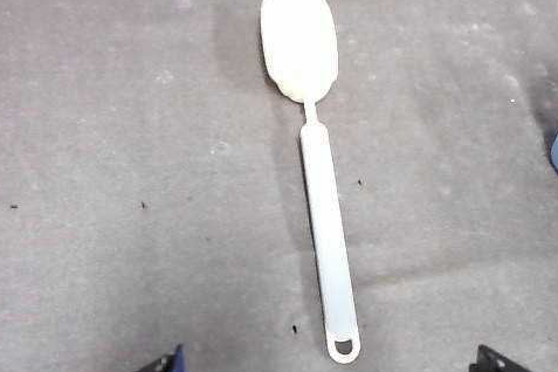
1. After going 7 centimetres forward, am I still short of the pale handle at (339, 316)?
yes
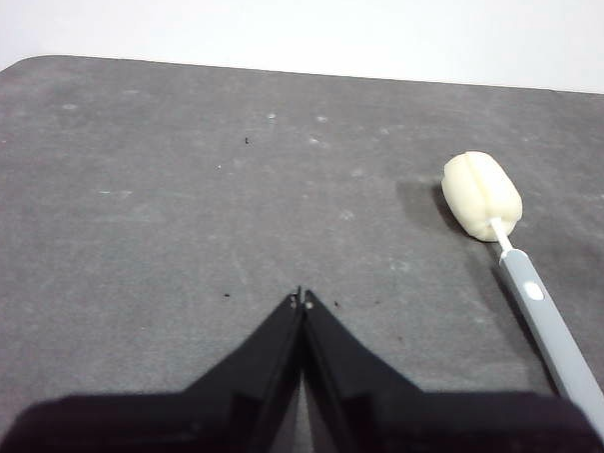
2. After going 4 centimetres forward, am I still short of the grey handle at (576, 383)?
yes
